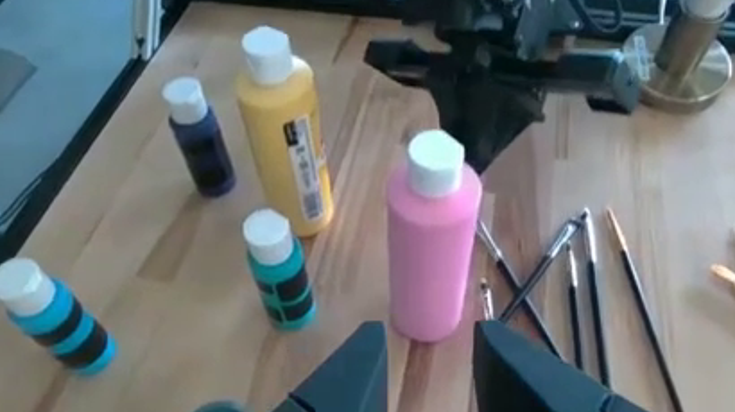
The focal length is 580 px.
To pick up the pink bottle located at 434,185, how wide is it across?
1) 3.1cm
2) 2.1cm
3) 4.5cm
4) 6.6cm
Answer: 3
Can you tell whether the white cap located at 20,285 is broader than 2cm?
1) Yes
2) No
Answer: 1
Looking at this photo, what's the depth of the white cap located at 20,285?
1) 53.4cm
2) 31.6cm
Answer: 2
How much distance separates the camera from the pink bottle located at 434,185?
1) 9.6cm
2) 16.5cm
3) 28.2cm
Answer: 3
